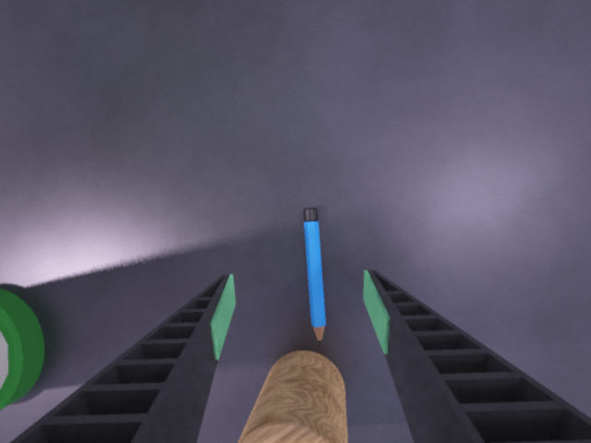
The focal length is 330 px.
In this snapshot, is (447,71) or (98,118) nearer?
(447,71)

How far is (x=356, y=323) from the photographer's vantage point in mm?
218

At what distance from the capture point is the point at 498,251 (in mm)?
207

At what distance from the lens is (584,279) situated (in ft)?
0.660

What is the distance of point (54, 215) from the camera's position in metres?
0.244

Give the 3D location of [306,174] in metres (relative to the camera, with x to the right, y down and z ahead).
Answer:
(0.007, -0.031, 0.222)

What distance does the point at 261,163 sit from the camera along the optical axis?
226 mm

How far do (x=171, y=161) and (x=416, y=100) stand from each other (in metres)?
0.170

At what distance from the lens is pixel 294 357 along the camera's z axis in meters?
0.211

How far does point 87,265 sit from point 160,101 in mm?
129

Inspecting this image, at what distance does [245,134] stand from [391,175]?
0.335ft

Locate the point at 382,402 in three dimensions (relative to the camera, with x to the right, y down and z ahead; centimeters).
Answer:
(5.7, 11.8, 21.5)

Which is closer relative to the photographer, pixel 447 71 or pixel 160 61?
pixel 447 71

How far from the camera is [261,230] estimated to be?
0.739 ft

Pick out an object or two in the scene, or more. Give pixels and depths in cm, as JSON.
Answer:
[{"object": "cylinder", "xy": [299, 403], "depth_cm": 15.7}, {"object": "pencil", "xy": [314, 271], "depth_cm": 21.2}]

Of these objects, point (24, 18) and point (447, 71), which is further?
point (24, 18)

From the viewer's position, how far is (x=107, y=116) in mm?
239

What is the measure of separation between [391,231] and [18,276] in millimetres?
274
